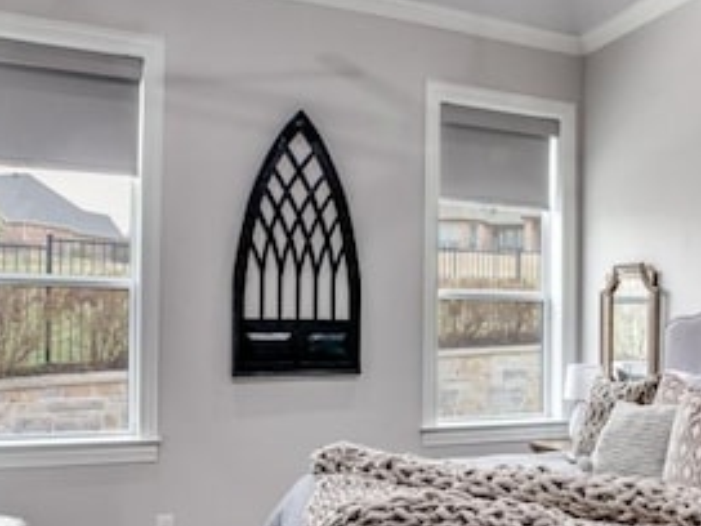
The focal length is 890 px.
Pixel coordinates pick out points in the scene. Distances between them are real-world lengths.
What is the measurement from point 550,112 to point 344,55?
3.90ft

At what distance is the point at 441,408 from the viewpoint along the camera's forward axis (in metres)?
4.69

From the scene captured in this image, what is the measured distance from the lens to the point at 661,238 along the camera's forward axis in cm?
423

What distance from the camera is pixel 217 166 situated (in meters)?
4.32

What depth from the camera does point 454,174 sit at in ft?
15.7

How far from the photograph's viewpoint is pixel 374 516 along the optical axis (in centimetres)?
234

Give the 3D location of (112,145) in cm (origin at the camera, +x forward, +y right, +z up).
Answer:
(426, -101, 51)

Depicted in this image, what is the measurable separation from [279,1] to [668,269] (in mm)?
2259

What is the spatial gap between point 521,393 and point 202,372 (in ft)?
5.71

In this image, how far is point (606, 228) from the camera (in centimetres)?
470

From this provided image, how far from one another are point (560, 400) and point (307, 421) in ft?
4.85

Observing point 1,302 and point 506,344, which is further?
point 506,344

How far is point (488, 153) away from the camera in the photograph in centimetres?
486

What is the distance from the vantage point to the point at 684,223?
406cm

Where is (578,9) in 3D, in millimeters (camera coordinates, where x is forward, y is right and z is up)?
(4742, 1227, 1359)

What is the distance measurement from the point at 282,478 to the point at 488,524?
227 cm

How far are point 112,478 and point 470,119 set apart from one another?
248 centimetres

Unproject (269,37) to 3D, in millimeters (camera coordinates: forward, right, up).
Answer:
(4455, -354, 1057)

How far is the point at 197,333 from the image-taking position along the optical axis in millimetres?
4251
